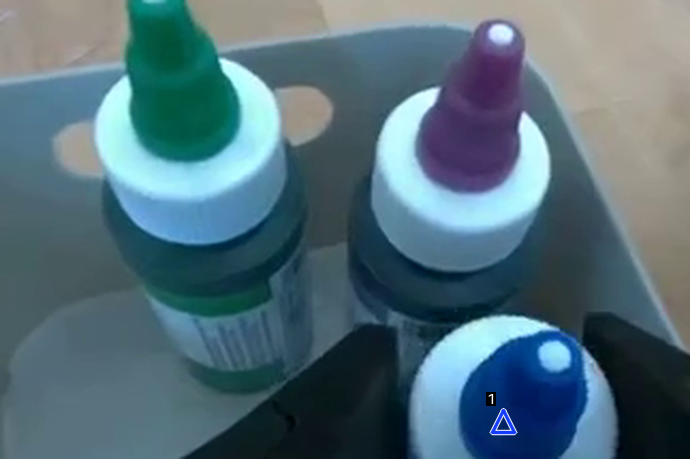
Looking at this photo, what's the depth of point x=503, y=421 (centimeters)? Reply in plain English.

7.6 cm from the camera.

